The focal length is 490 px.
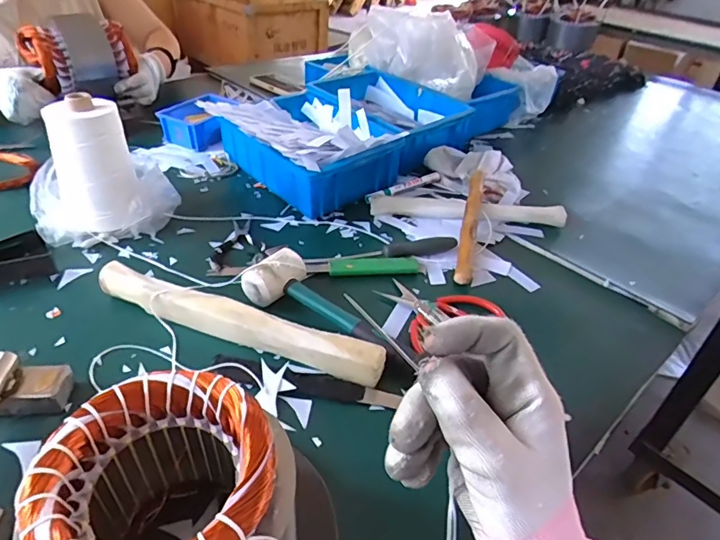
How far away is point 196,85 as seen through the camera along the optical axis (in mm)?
1171

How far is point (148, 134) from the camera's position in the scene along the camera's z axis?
37.52 inches

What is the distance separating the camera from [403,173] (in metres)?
0.810

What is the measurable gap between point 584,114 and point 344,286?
2.557 feet

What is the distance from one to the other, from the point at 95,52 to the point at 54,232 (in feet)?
1.332

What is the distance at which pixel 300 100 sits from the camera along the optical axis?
34.48 inches

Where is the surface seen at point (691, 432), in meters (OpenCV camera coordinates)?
(0.871, 0.426, 1.285)

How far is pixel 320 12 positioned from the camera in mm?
2408

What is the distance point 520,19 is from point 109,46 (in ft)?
3.613

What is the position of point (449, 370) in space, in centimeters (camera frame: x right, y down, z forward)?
(4.2, 4.7, 22.8)

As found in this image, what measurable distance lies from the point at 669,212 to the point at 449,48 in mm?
475

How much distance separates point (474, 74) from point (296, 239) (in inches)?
20.51

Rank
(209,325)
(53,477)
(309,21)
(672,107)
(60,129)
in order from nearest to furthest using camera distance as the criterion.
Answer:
(53,477), (209,325), (60,129), (672,107), (309,21)

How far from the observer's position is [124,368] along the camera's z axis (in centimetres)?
49.5

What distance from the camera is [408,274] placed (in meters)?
0.637

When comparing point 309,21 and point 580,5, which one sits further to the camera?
point 309,21

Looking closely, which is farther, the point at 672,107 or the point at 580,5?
the point at 672,107

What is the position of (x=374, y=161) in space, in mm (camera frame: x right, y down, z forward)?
(21, -159, 717)

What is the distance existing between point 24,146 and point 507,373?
3.140 feet

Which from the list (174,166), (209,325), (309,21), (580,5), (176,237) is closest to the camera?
(209,325)

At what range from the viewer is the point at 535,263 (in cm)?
66.9

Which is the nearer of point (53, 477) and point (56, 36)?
point (53, 477)

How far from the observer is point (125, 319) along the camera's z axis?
54.8 centimetres
